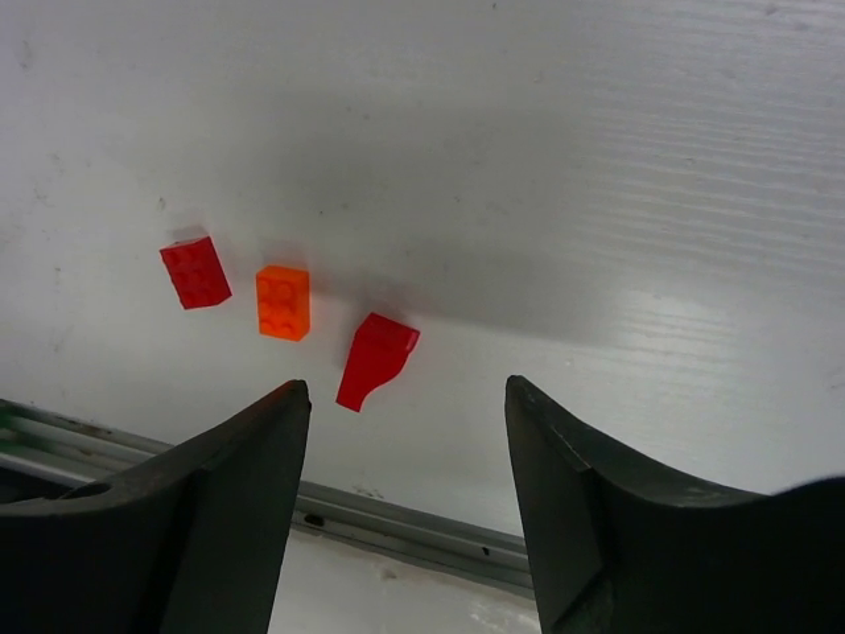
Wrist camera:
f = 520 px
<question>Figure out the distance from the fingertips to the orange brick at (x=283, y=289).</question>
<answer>6.1 cm.</answer>
